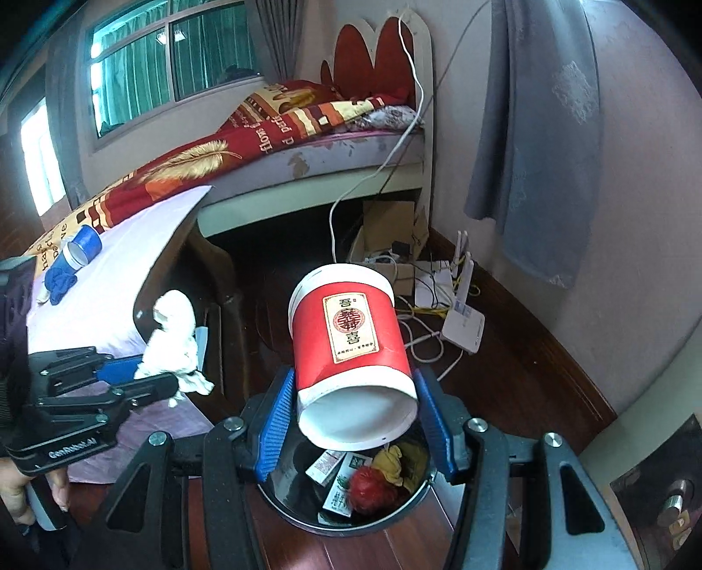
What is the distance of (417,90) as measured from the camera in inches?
26.83

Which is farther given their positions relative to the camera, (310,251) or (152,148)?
(152,148)

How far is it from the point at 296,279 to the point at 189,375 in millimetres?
814

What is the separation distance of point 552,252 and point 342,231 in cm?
88.5

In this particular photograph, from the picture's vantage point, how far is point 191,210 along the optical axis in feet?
1.434

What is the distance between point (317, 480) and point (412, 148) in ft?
3.114

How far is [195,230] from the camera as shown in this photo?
60.3 centimetres

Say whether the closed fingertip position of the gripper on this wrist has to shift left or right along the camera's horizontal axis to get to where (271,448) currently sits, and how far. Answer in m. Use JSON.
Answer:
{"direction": "left", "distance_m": 0.028}

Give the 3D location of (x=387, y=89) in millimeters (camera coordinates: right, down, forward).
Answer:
(130, -825, 796)

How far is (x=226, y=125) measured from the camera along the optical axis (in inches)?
54.55

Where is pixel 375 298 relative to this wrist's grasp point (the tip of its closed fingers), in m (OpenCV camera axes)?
(0.010, -0.039, 0.003)

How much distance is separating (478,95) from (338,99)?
946 mm

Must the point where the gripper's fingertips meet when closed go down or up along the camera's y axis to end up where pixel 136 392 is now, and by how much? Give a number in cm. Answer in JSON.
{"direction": "down", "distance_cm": 2.0}

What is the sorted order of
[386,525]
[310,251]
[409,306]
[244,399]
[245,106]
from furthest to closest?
[245,106] → [310,251] → [409,306] → [244,399] → [386,525]

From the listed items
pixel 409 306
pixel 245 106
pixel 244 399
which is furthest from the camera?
pixel 245 106

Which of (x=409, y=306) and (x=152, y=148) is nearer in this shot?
(x=409, y=306)

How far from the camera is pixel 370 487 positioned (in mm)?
374

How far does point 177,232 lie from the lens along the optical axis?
1.164 feet

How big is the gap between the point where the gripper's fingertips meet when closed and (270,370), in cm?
60.7

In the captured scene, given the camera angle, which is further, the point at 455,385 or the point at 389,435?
the point at 455,385

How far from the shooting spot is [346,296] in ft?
0.427

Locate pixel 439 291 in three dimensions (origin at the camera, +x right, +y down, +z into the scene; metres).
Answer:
(0.263, -0.035, 0.800)

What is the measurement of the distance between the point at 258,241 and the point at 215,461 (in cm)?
120.8

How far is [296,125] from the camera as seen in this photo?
634 millimetres

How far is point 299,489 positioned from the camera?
0.410 m

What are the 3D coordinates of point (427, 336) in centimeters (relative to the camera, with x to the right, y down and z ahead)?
(20.1, 9.0, 71.2)

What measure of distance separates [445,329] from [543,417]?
35.2 cm
